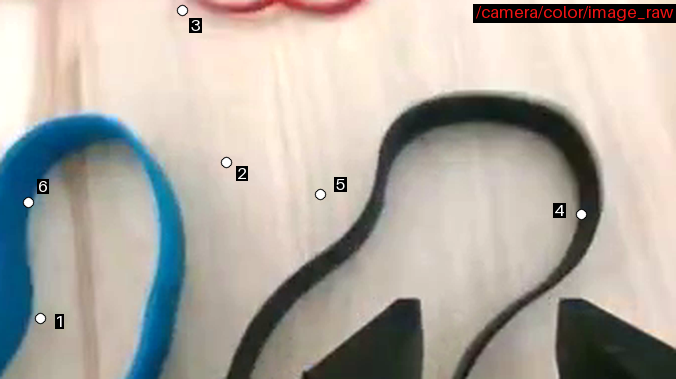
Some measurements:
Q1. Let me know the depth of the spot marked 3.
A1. ~165 mm.

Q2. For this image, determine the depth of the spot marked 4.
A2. ~143 mm.

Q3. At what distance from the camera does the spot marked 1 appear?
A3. ~149 mm.

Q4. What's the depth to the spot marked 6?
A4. ~155 mm.

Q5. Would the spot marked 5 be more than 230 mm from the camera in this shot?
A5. No.

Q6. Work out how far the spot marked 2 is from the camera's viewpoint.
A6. ~154 mm.

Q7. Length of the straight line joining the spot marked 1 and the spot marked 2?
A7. ~52 mm.

